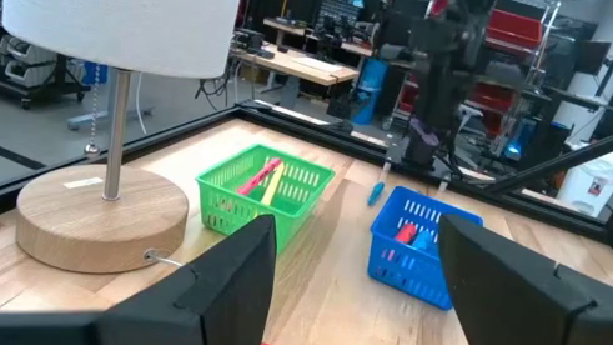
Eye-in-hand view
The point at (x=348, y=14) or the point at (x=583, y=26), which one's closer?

The point at (x=583, y=26).

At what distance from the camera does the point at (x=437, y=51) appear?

0.47 m.

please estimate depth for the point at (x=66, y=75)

3.16 m.

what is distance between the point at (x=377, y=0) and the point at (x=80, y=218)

5.30 m.

